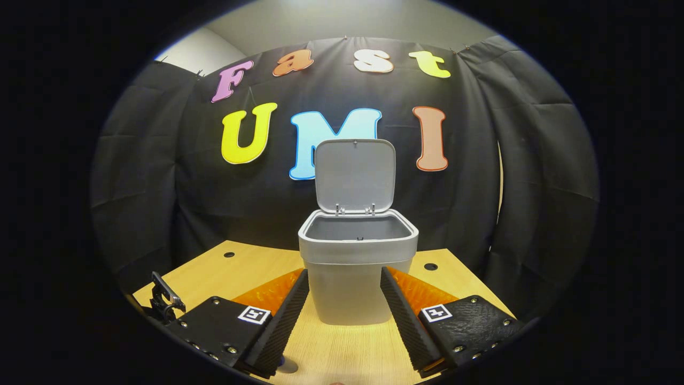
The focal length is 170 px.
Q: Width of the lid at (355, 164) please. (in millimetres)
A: About 188 mm across.
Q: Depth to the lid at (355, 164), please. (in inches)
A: The lid at (355, 164) sits about 15.2 in away.
